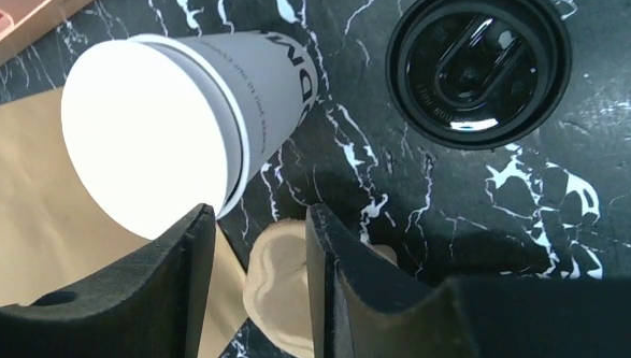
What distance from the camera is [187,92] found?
6.67 inches

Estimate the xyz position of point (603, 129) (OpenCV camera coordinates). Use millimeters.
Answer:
(142, -25, 238)

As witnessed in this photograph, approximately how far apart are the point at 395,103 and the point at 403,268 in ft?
0.38

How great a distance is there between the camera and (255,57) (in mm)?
219

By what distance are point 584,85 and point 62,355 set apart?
0.825 ft

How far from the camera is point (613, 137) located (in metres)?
0.24

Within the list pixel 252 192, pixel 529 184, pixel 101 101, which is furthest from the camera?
pixel 252 192

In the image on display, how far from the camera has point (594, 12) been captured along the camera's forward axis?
0.719 ft

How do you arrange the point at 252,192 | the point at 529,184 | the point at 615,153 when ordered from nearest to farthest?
the point at 615,153
the point at 529,184
the point at 252,192

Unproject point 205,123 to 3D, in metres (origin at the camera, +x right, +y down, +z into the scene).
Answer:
(-0.041, -0.021, 0.172)

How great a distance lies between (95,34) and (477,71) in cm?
27.5

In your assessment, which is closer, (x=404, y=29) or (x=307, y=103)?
(x=404, y=29)

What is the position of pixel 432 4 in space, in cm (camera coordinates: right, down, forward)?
(5.9, -8.9, 23.8)

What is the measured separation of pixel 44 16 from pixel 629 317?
376 millimetres

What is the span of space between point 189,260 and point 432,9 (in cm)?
18.1

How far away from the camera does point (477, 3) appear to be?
0.708ft

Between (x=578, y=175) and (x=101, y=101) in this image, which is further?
(x=578, y=175)

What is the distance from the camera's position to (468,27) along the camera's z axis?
22.4 centimetres

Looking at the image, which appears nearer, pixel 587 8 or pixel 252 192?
pixel 587 8

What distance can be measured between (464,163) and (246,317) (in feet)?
0.70

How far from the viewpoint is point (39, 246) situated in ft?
0.78

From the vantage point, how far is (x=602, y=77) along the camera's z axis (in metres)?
0.23

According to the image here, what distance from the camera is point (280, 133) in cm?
23.2
